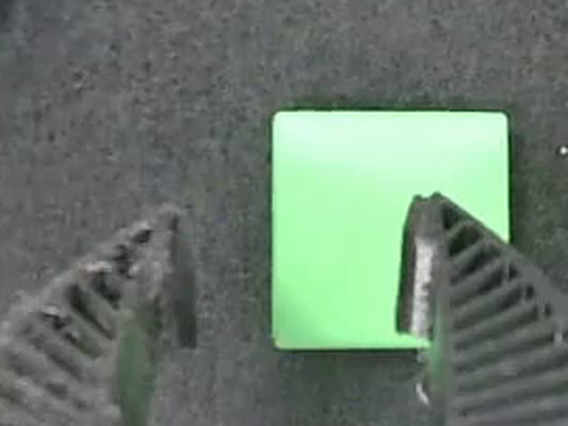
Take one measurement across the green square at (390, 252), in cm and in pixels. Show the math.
Physical size ≈ 3.6 cm
Edges: (390, 110), (390, 349)
Size in the image = 349 - 110 = 239 px
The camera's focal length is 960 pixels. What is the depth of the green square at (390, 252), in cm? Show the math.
Distance = focal length × physical size / size in the image = 960 × 3.6 / 239 = 14.5 cm
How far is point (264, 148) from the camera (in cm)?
15.2
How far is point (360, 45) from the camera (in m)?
0.15
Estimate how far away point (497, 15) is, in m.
0.15
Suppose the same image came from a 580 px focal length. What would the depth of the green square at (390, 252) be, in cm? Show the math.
Distance = focal length × physical size / size in the image = 580 × 3.6 / 239 = 8.7 cm
